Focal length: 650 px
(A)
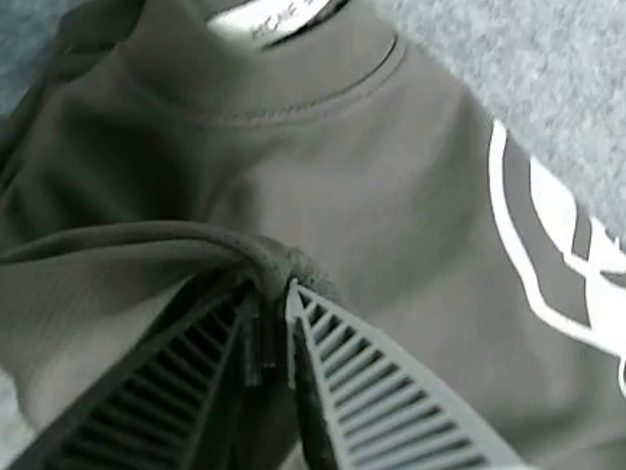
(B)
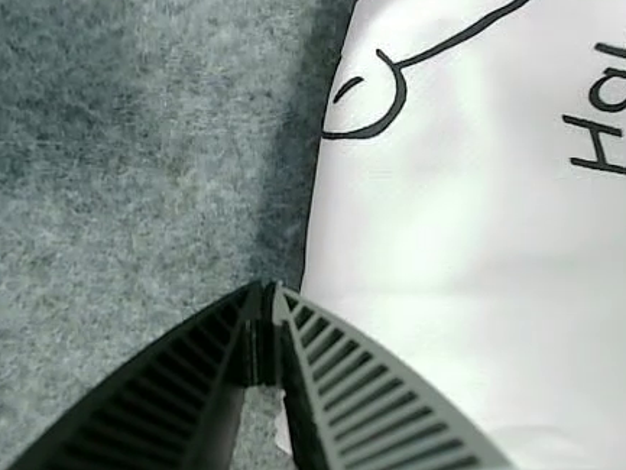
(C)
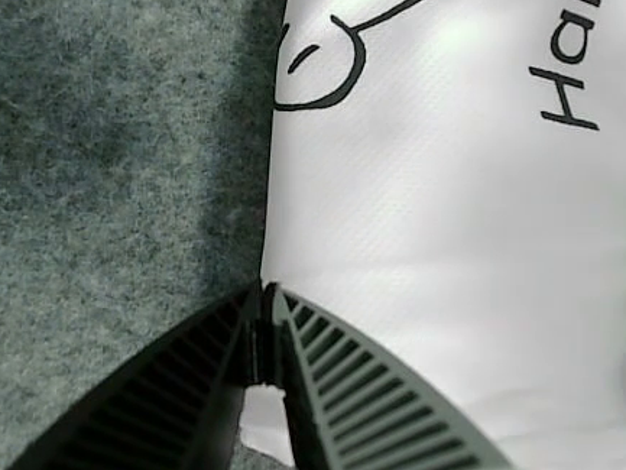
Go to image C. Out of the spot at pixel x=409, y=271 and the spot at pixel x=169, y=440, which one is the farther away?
the spot at pixel x=409, y=271
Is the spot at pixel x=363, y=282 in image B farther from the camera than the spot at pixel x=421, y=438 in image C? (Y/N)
Y
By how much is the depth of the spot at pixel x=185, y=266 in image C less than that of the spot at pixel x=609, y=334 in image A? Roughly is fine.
45 millimeters
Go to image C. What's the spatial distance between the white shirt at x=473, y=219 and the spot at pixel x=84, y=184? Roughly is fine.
about 99 millimeters
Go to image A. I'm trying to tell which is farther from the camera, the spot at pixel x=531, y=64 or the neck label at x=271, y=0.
the spot at pixel x=531, y=64
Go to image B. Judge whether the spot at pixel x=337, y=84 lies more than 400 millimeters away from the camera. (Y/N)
N
